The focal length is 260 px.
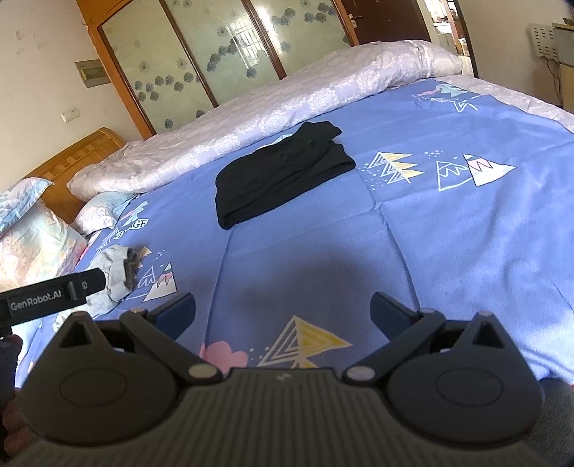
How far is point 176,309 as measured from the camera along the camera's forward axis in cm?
10.7

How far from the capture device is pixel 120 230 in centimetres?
86.1

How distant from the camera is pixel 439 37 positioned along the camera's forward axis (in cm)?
172.2

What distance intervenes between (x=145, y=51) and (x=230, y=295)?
2.631 m

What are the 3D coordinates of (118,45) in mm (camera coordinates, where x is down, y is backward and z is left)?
(-1847, -1793, 1547)

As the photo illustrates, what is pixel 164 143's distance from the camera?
1485 millimetres

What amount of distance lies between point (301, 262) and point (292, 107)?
2.284 ft

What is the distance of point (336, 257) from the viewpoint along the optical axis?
1.060 feet

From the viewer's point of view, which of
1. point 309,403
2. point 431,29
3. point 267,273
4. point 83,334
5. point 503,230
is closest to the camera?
point 309,403

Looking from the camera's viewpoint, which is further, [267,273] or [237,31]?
[237,31]

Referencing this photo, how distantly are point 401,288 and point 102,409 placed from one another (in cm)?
26.2

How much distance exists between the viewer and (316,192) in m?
0.469

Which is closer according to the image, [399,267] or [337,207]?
[399,267]

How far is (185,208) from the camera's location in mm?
705

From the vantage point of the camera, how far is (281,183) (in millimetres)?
498

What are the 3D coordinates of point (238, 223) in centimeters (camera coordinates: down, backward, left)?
(-1.8, -50.0, 6.9)

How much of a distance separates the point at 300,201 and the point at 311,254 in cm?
14.7

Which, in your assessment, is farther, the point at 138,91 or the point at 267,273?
the point at 138,91

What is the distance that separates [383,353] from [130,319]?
0.079 metres

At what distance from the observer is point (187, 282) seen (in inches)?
16.64

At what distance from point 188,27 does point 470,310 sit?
2627mm

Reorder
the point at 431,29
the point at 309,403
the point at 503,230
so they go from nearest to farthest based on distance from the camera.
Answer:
the point at 309,403 < the point at 503,230 < the point at 431,29

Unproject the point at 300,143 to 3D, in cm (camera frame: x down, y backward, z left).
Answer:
(-18.8, -53.8, -5.3)
